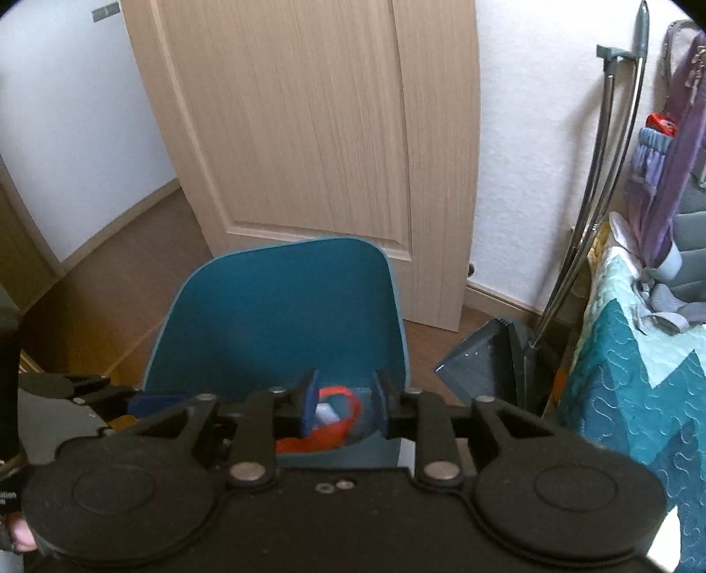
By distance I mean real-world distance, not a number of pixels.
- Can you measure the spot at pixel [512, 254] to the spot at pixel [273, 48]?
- The real-world distance between the spot at pixel [512, 254] and the spot at pixel [273, 48] is approximately 63.2 cm.
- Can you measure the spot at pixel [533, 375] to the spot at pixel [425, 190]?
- The real-world distance between the spot at pixel [533, 375] and the spot at pixel [425, 190] is approximately 41.1 cm.
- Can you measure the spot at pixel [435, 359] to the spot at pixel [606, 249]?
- The real-world distance between the spot at pixel [435, 359] and the spot at pixel [606, 249] is approximately 45.7 cm.
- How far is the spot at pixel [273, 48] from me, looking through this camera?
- The scene depth at the spot at pixel [273, 48] is 44.1 cm.
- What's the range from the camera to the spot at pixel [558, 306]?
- Looking through the camera, the spot at pixel [558, 306] is about 48.4 cm away.
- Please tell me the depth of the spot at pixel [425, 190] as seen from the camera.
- Measured from the camera, the spot at pixel [425, 190] is 54.4 cm away.
